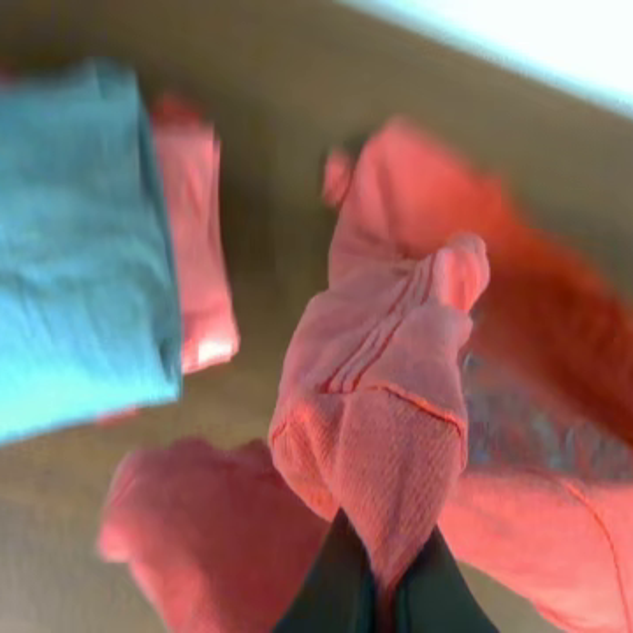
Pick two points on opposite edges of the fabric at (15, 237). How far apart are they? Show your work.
Real size ≈ 21.9 cm
Endpoints: (0, 84), (35, 432)
Size in the image = sqrt((35 - 0)^2 + (432 - 84)^2) = 350 px
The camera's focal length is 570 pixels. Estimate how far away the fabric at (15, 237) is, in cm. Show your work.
Depth = focal length * real size / size in the image = 570 * 21.9 / 350 = 35.7 cm
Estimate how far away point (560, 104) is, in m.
0.597
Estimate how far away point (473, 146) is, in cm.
55.7
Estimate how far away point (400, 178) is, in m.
0.506
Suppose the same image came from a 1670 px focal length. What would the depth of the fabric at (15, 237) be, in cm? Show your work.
Depth = focal length * real size / size in the image = 1670 * 21.9 / 350 = 104.5 cm
